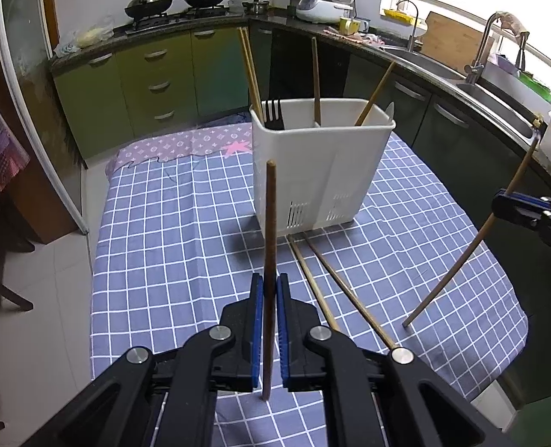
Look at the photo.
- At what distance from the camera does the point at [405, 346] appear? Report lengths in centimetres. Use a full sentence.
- Measured from the camera, the point at [405, 346] is 25.3 centimetres away.
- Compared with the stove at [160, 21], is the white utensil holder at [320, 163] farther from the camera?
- No.
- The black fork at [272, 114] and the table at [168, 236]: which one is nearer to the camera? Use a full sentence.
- Comparing the black fork at [272, 114] with the table at [168, 236], the nearer to the camera is the black fork.
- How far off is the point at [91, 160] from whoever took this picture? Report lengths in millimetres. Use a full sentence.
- The point at [91, 160] sits 1457 millimetres from the camera.
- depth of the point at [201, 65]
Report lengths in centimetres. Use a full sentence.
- From the viewpoint of this photo, the point at [201, 65] is 143.6 centimetres away.
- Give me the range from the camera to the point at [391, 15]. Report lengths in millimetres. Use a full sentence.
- The distance from the camera to the point at [391, 15] is 1058 millimetres.
